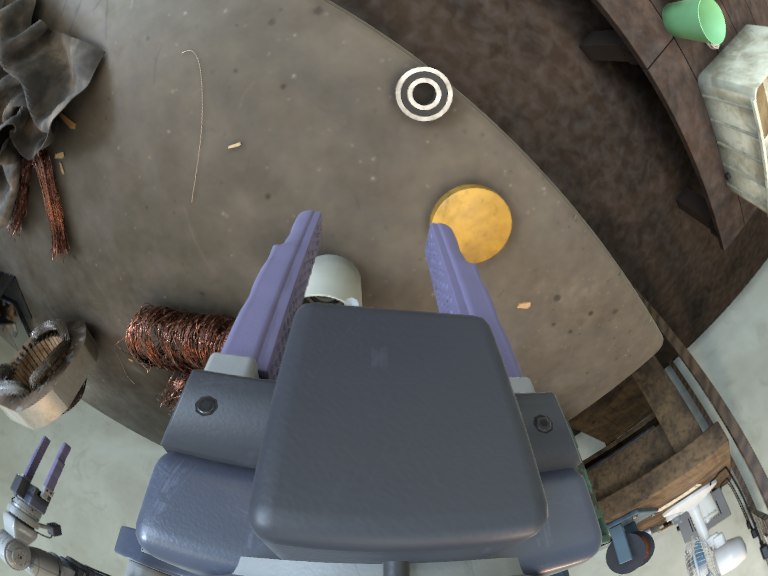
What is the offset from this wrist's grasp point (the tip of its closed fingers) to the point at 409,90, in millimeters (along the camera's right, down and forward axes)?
(20, -91, 12)

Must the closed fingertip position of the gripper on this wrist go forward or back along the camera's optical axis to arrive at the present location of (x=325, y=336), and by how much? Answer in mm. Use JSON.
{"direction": "back", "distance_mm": 121}

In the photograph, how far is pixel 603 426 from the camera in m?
1.425

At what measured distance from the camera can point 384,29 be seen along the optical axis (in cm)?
71.1

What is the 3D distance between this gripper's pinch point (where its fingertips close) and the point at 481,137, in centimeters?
10.9

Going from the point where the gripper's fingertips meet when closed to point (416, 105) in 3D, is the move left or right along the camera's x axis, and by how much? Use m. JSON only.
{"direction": "right", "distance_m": 0.024}

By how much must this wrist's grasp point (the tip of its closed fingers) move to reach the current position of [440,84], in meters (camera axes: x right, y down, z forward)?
(0.039, -0.095, 0.011)

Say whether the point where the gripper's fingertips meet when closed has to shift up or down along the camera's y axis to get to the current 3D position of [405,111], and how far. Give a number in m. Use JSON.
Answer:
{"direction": "up", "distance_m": 0.080}

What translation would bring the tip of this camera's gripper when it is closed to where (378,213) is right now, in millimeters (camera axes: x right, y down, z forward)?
(1, -25, 70)

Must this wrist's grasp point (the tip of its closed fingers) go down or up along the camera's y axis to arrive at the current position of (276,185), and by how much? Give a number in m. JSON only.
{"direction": "up", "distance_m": 0.044}

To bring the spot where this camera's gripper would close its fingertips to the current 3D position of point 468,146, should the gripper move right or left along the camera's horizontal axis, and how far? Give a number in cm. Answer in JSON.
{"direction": "right", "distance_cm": 6.2}

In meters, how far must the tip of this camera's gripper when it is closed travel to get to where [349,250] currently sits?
0.090

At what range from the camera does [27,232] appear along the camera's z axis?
22.1cm

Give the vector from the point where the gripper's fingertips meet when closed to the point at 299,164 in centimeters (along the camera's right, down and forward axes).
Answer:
(-5.3, -5.6, 4.8)

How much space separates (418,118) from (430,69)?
3.2cm

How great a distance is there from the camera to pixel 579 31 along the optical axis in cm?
67.2

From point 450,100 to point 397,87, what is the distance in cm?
3.3

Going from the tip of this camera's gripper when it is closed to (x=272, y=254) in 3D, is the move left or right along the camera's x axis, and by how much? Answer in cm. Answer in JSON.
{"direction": "left", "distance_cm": 3.7}

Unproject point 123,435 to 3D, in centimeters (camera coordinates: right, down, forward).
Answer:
(-174.5, 98.8, 162.3)

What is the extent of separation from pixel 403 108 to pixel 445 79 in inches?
1.26
